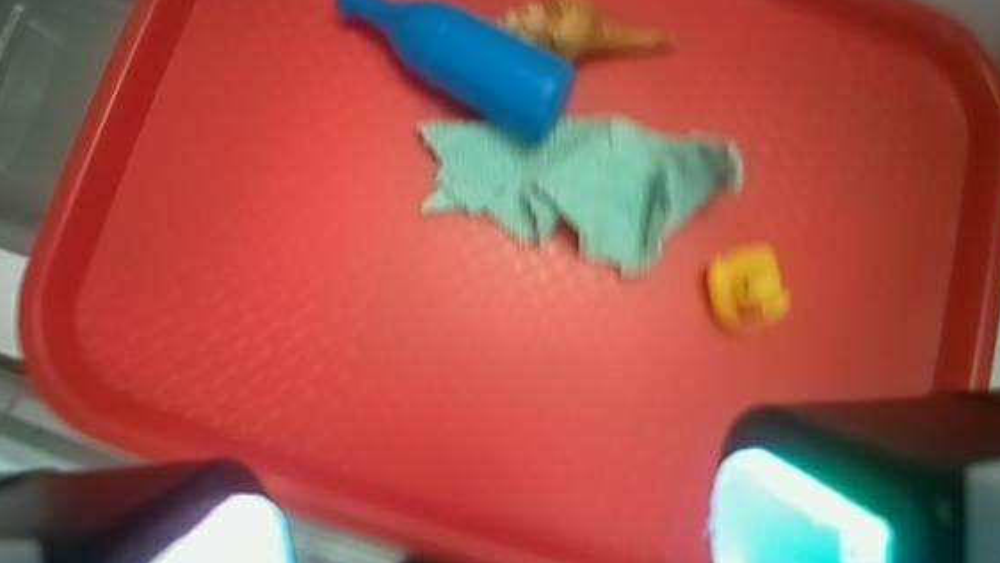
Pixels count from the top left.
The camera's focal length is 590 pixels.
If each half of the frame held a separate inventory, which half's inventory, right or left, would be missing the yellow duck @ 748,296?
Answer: left
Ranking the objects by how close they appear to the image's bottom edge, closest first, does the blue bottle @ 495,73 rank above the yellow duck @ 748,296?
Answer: no
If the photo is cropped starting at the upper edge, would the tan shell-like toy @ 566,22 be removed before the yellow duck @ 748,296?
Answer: yes
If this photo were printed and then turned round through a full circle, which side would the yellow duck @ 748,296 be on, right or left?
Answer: right
